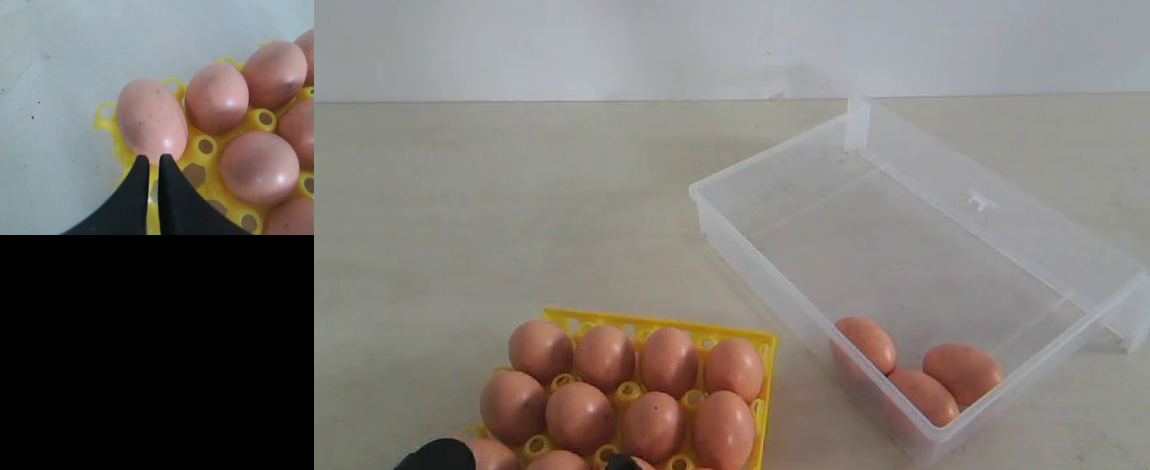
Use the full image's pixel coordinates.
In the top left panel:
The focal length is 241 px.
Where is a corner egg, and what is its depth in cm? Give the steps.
Location: (152, 120)
Endpoints: (119, 129), (183, 112)
Span in the image = sqrt((183 - 119)**2 + (129 - 112)**2) = 66 px
Actual span ~ 4.3 cm
Distance from the camera = focal length * actual span / span in the image = 241 * 4.3 / 66 = 15.7 cm
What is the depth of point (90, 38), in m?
0.25
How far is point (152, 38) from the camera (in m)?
0.26
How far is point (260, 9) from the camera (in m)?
0.29
